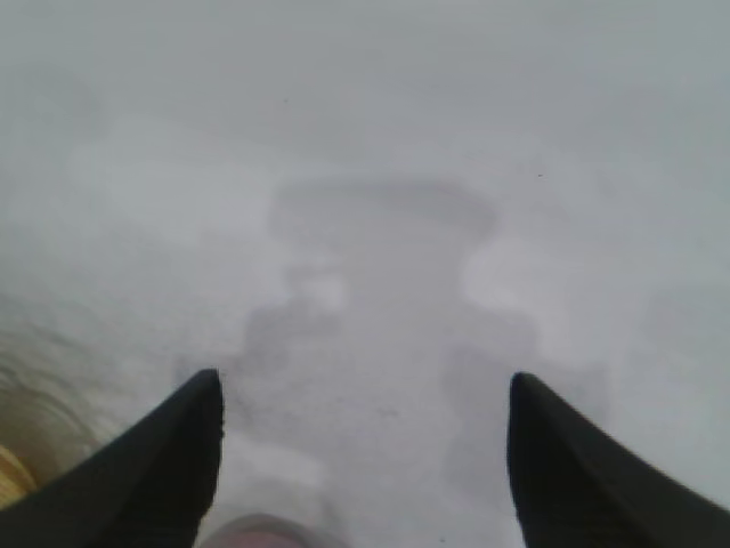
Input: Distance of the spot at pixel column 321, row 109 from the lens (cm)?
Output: Depth: 22.6 centimeters.
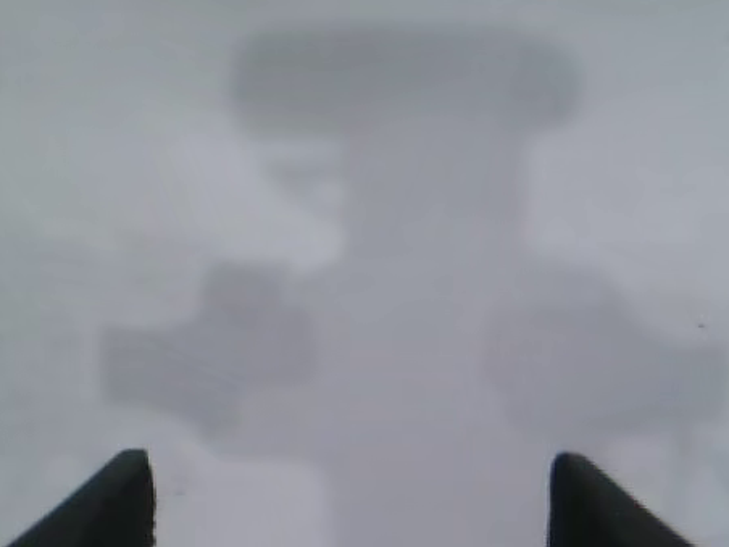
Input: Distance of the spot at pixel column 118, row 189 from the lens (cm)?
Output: Depth: 21.2 centimeters.
